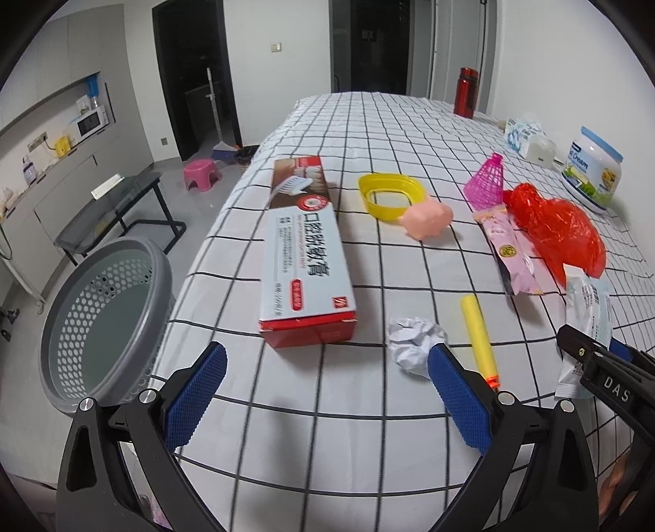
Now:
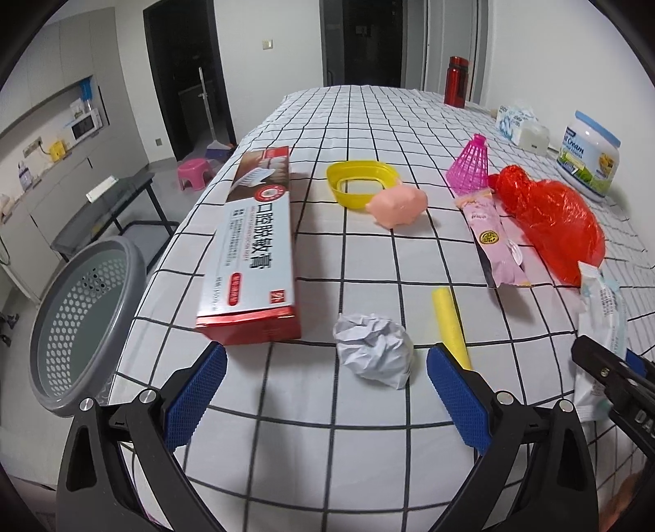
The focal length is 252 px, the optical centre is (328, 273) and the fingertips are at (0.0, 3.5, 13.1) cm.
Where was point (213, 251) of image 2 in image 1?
[266, 257]
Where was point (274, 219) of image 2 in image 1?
[324, 229]
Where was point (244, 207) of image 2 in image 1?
[289, 215]
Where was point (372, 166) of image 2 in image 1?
[399, 179]
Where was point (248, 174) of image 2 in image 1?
[285, 182]
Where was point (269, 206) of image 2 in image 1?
[315, 216]
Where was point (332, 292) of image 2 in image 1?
[374, 298]
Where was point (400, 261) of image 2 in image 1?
[431, 270]
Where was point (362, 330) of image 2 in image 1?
[409, 332]
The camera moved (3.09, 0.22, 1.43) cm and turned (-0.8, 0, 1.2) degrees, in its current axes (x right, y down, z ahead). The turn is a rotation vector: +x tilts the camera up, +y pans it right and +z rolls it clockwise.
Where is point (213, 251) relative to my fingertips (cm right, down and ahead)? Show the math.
In image 1: (266, 257)
Lens distortion: too large to triangulate
Depth by eye ≈ 14.3 cm
Right of the camera ≈ -7.1 cm
Down from the camera ≈ -1.4 cm
Offset = (right, down, depth) - fingertips = (-7.1, -1.4, 14.3) - (0.0, 3.5, 13.1) = (-7.1, -4.9, 1.2) cm
Between the fingers? no
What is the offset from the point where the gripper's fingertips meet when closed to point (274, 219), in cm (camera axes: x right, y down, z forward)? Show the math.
In image 1: (324, 229)
Lens distortion: small
With the camera's turn undone = (324, 229) rotated by (0.8, 0, -1.2) degrees = (323, 225)
Shift in x = 323 - 274 = 49 px
Pixels from centre = 323 - 328 = -5 px
Depth = (focal length · move right - pixels from centre · move ahead) / shift = (252 · 3.09 - (-5) · 1.43) / 49 = (778.68 - (-7.15)) / 49 = 785.83 / 49 = 16.0 cm
Right of the camera = (x - centre x) · depth / focal length = (274 - 328) · 16.0 / 252 = -3.4 cm
Down from the camera = (y - centre y) · depth / focal length = (219 - 273) · 16.0 / 252 = -3.4 cm
Offset = (right, down, depth) - fingertips = (-3.4, -3.4, 16.0) - (0.0, 3.5, 13.1) = (-3.4, -6.9, 2.9) cm
Between the fingers? no
